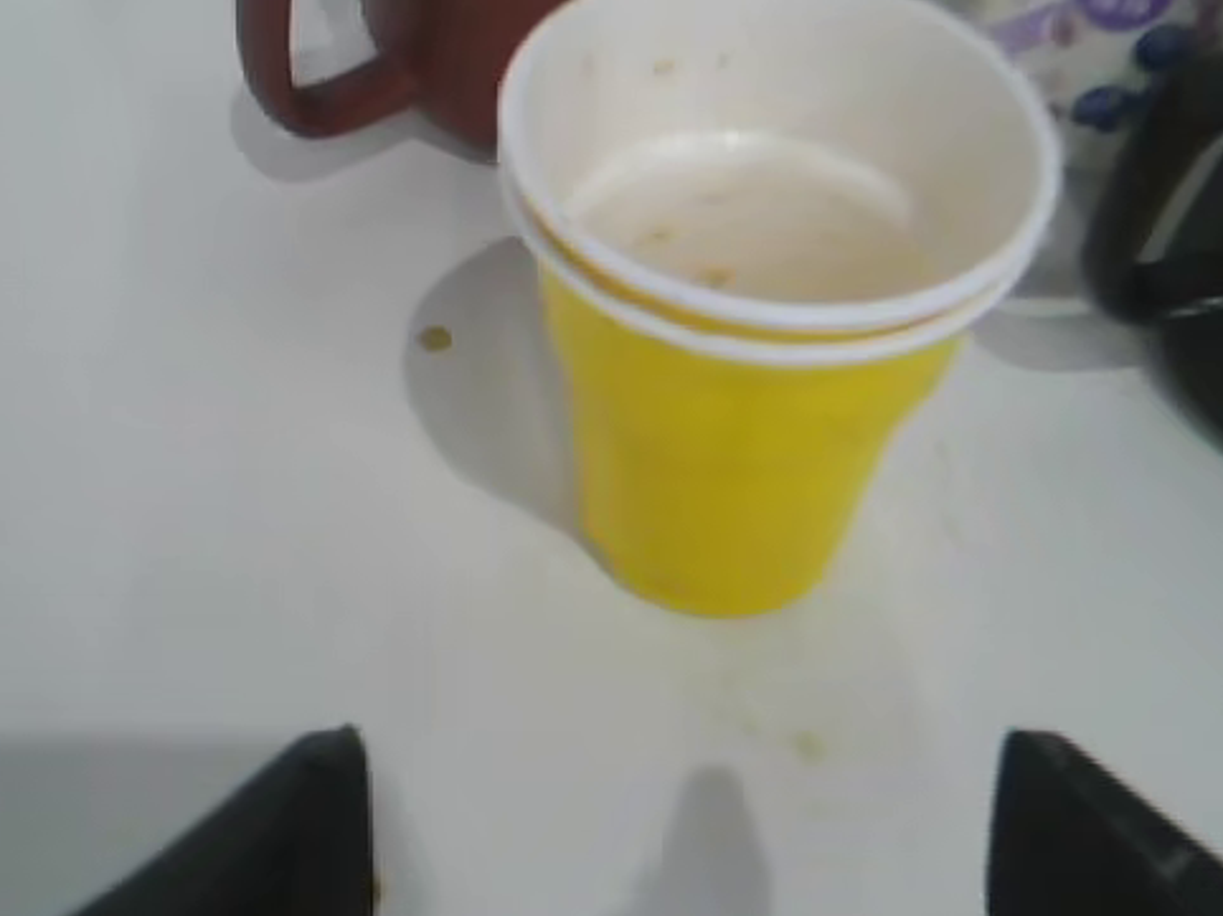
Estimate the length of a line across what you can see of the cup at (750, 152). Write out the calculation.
Real span: about 7.1 cm
Opposite edges: (503, 152), (1056, 152)
Apparent span = 1056 - 503 = 553 px
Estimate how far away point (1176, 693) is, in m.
0.205
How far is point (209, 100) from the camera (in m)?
0.282
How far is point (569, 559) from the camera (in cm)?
21.4
